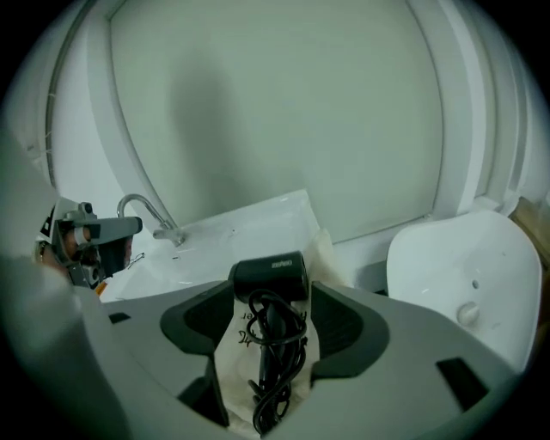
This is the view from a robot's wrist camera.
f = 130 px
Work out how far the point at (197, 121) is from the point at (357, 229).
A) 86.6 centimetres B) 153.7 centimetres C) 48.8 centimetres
A) 86.6 centimetres
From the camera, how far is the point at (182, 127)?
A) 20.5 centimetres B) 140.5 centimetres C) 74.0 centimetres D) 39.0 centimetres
D) 39.0 centimetres
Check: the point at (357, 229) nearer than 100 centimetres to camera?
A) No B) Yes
B) Yes
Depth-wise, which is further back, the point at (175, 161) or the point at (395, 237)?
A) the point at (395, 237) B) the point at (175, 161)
B) the point at (175, 161)
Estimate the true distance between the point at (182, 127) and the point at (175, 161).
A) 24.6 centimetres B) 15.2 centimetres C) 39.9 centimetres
B) 15.2 centimetres
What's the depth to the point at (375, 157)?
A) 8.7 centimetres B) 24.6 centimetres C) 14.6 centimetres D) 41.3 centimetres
D) 41.3 centimetres
